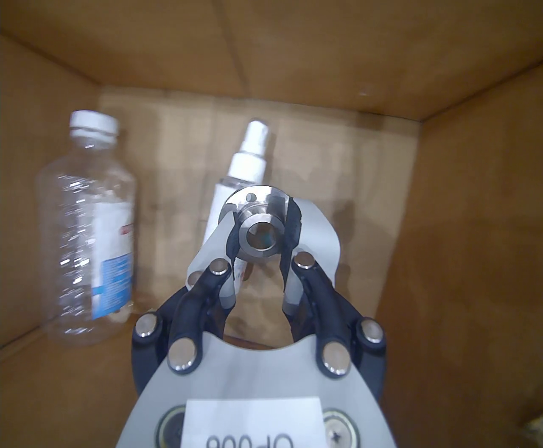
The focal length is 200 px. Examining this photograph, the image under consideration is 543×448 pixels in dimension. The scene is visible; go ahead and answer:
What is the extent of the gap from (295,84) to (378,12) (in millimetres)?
72

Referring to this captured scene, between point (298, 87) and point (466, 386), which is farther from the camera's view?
point (298, 87)

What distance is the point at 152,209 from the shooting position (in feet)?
0.62

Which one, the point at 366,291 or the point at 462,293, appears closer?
the point at 462,293

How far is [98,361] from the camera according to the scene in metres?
0.14

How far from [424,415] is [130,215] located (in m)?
0.24

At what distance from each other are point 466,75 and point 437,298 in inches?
4.84

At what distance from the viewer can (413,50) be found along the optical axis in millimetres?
86

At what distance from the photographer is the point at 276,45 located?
10.3cm

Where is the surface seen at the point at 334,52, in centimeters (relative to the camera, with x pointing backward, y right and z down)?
(-10.1, 3.6, -8.5)

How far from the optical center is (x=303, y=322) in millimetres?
71

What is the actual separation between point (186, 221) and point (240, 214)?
8.2 centimetres

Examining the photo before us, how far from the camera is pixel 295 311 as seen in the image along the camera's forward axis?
8.1cm

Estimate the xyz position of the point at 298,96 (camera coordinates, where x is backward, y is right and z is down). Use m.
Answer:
(-0.153, 0.025, -0.091)

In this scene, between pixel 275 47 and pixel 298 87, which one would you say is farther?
pixel 298 87

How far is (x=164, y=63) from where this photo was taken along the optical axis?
0.14 m

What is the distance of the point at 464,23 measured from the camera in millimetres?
65

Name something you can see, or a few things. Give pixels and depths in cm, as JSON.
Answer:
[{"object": "spray bottle", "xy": [250, 166], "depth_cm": 15.1}, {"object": "metal fitting", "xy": [259, 228], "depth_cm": 12.7}]
